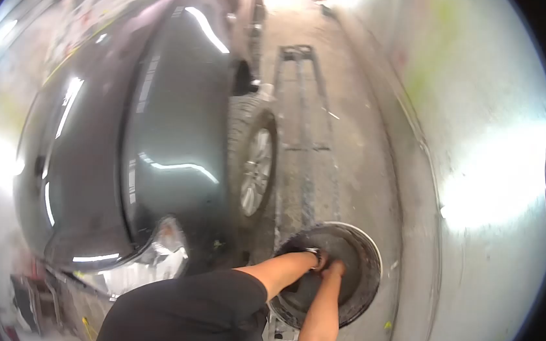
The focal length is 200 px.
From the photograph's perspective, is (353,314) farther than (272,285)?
Yes

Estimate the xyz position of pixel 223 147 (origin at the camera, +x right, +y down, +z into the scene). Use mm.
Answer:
(-121, -56, 478)

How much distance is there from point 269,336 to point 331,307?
1.376 ft

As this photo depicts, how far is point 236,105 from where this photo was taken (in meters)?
0.764

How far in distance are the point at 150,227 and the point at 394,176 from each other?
1.371m

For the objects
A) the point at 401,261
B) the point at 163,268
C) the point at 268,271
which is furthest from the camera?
the point at 401,261

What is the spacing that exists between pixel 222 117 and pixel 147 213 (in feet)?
0.950

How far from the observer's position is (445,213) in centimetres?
58.9

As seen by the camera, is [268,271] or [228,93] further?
[228,93]

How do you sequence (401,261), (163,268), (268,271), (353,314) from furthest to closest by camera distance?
(401,261), (163,268), (353,314), (268,271)

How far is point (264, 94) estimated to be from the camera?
1569 mm

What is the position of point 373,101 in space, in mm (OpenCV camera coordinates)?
(804, -546, 1365)

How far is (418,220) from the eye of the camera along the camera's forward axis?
0.864m

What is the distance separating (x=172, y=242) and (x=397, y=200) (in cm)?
127.5

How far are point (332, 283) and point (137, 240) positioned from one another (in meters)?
0.478

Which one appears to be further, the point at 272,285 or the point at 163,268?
the point at 163,268

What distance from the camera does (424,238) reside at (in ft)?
2.494

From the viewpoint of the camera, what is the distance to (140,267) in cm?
39.5

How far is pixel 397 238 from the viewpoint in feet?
3.427

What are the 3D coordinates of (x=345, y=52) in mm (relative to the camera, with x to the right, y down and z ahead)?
(688, -1079, 1521)

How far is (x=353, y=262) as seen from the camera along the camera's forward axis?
55.7 cm

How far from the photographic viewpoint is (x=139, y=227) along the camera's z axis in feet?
1.016

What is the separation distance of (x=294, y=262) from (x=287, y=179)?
1002 mm
